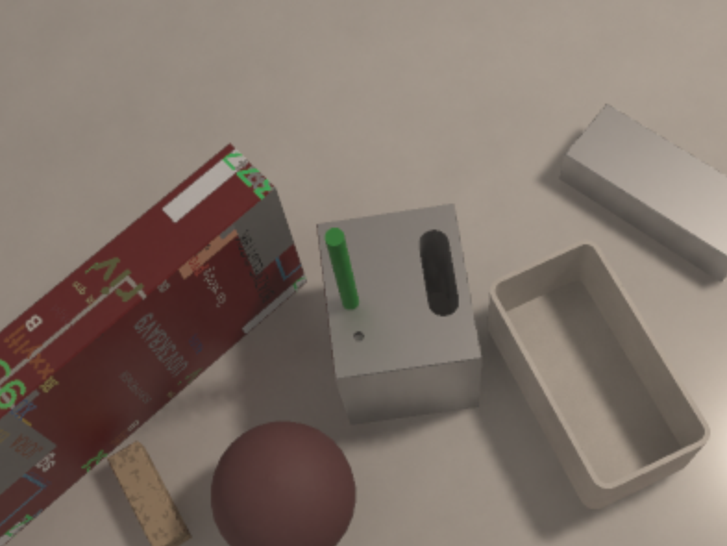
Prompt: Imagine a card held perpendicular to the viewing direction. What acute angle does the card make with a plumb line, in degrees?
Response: 67

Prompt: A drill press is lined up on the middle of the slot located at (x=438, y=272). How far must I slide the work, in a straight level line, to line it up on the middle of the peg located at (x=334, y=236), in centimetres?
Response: 4.2

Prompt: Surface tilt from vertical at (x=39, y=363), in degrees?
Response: 90

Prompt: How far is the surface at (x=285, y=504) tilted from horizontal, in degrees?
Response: 22

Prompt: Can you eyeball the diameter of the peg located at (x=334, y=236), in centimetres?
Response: 0.8

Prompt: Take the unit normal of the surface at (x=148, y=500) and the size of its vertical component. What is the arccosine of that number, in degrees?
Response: 0

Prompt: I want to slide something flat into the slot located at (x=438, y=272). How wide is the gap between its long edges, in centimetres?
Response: 1.4

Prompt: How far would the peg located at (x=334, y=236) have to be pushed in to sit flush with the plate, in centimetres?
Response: 7.0

